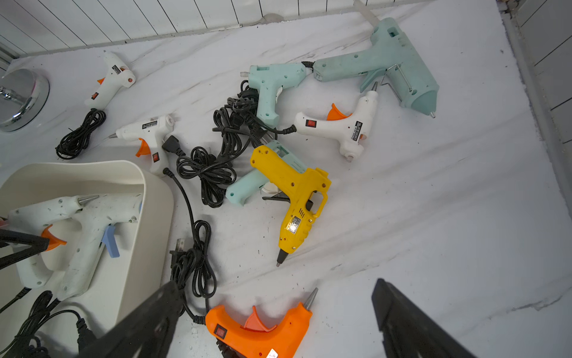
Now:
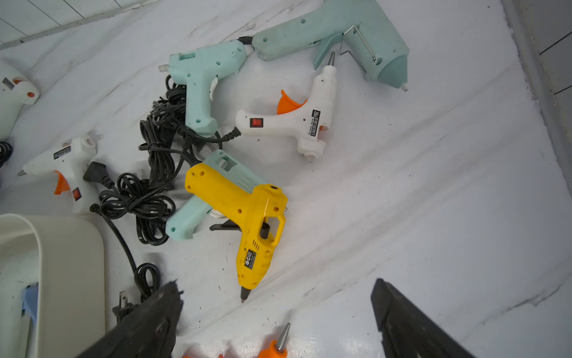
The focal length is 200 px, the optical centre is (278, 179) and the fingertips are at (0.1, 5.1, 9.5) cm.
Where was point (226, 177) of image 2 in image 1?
[283, 159]
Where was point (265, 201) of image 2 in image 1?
[316, 178]
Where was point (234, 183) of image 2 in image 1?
[288, 164]
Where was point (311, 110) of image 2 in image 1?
[355, 121]
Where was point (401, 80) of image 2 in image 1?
[430, 109]
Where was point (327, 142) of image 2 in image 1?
[364, 148]
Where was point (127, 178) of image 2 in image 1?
[199, 151]
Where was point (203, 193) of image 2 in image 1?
[265, 167]
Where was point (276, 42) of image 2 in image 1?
[333, 68]
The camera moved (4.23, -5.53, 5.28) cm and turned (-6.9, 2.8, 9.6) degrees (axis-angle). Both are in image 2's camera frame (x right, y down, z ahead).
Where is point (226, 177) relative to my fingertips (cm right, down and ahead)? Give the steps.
In image 1: (283, 159)
Lens distortion: small
Without the rotation = (283, 159) rotated by (6.9, -2.8, -9.6) degrees = (268, 135)
Disparity in x = 268 - 226 = 42 px
Pixels from centre = 268 - 278 = -10 px
Depth = (focal length · move right - pixels from centre · move ahead) / disparity = (200 · 4.23 - (-10) · 5.28) / 42 = (846 - (-52.8)) / 42 = 898.8 / 42 = 21.4 cm
Right of the camera = (x - centre x) · depth / focal length = (226 - 278) · 21.4 / 200 = -5.6 cm
Down from the camera = (y - centre y) · depth / focal length = (177 - 179) · 21.4 / 200 = -0.2 cm
Offset = (right, down, depth) - fingertips = (-5.6, -0.2, 21.4) - (0.1, 5.1, 9.5) = (-5.7, -5.3, 11.9) cm
Between the fingers? no
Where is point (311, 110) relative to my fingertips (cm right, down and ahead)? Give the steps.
In image 1: (355, 121)
Lens distortion: small
Without the rotation = (355, 121) rotated by (6.9, -2.8, -9.6) degrees = (334, 83)
Disparity in y = 83 - 110 = -27 px
Pixels from centre = 83 - 179 = -96 px
Depth = (focal length · move down - pixels from centre · move ahead) / disparity = (200 · (-5.53) - (-96) · 5.28) / (-27) = (-1106 - (-506.88)) / (-27) = -599.12 / (-27) = 22.2 cm
Right of the camera ≈ 3.7 cm
Down from the camera ≈ -7.1 cm
Offset = (right, down, depth) - fingertips = (3.7, -7.1, 22.2) - (0.1, 5.1, 9.5) = (3.6, -12.2, 12.7) cm
Between the fingers? no
